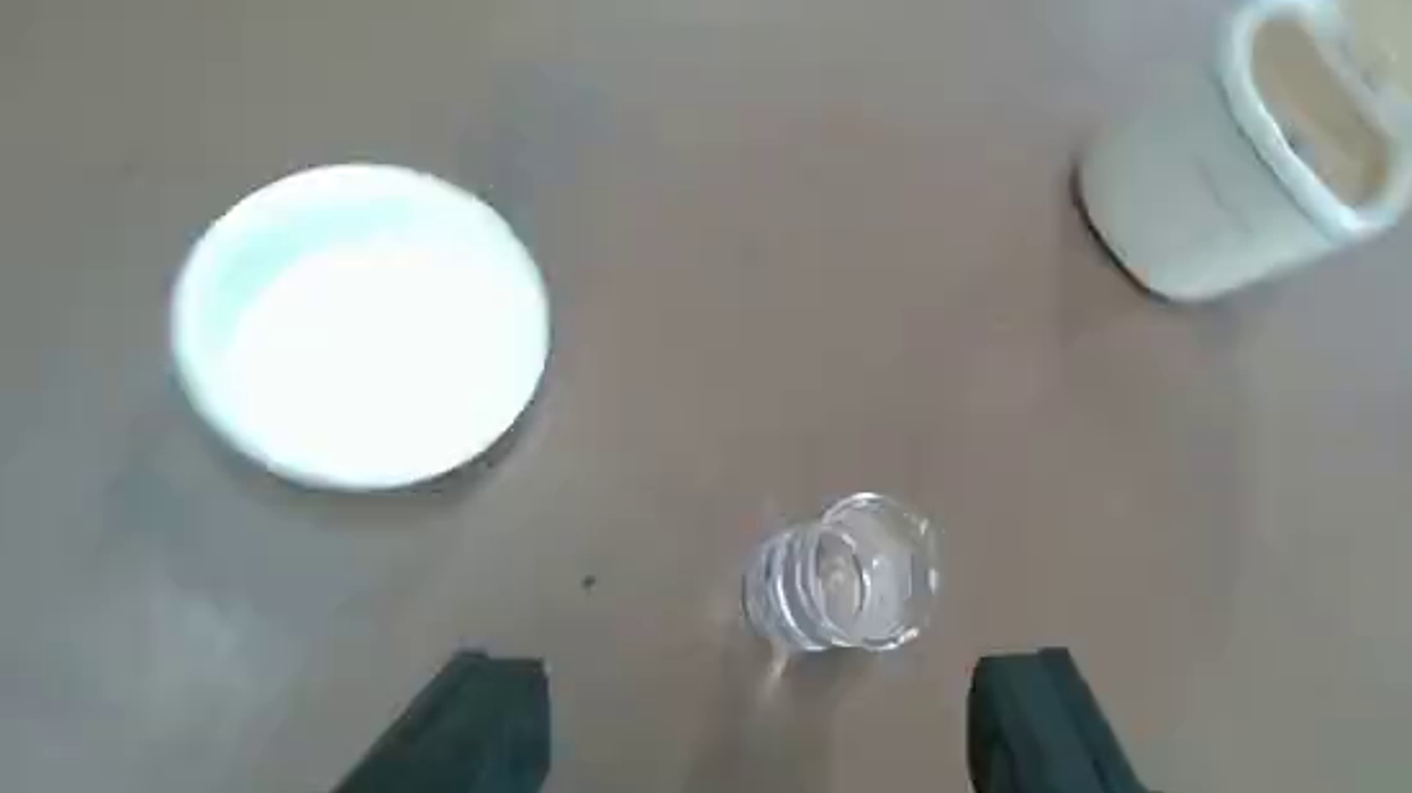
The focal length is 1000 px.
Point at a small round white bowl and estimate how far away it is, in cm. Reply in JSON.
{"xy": [360, 322], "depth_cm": 38.7}
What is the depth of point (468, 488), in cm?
39.4
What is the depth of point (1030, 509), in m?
0.516
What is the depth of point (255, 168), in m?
0.394
